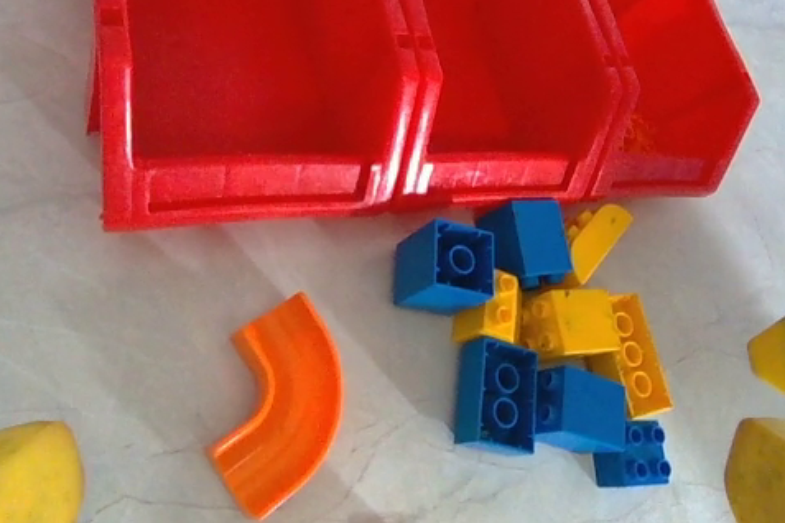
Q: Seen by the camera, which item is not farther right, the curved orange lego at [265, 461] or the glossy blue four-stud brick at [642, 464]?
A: the curved orange lego
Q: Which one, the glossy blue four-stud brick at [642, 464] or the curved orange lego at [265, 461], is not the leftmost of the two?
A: the glossy blue four-stud brick
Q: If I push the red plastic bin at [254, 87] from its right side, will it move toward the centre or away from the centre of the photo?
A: away from the centre
